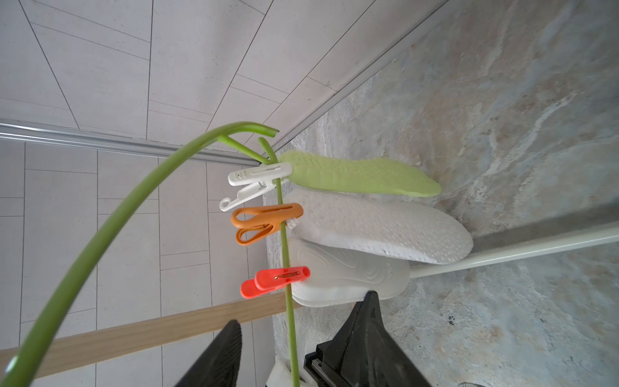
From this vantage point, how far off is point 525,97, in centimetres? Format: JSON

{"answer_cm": 23.6}

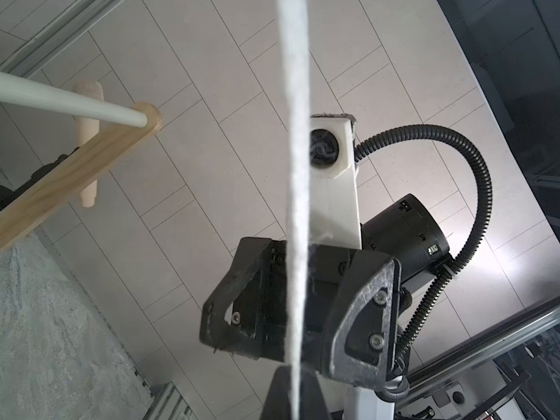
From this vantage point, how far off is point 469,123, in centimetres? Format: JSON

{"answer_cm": 62.1}

